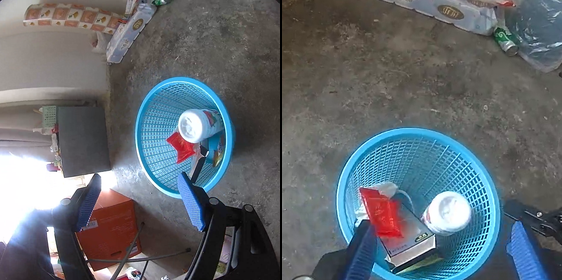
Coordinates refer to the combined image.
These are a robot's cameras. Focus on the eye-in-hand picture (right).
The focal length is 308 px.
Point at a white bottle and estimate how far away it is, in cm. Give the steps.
Pixel: (447, 214)
Edge pixels: (432, 199), (463, 229)
Size in pixels = √((463 - 432)² + (229 - 199)²) = 43 px
Real size ≈ 6.9 cm
Depth = focal length · real size / size in pixels = 308 · 6.9 / 43 = 49.4 cm
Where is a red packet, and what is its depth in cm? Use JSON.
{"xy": [385, 214], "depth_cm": 52.4}
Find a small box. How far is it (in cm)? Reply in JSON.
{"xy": [417, 250], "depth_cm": 46.9}
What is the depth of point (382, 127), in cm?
72.6
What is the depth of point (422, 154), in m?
0.54
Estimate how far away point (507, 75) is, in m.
0.98
